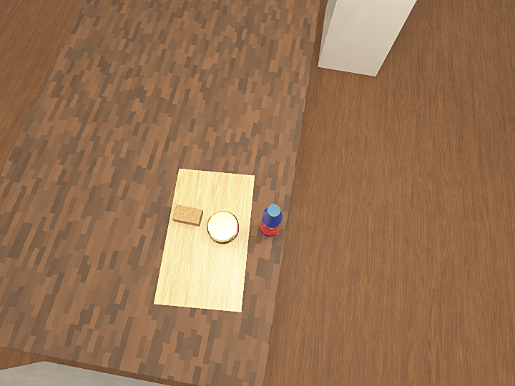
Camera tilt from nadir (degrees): 21°
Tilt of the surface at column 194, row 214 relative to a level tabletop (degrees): 0°
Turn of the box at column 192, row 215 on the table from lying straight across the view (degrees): 11°
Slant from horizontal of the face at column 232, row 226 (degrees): 0°
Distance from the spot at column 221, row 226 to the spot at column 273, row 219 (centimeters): 16 cm
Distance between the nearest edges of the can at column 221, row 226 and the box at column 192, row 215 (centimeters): 2 cm
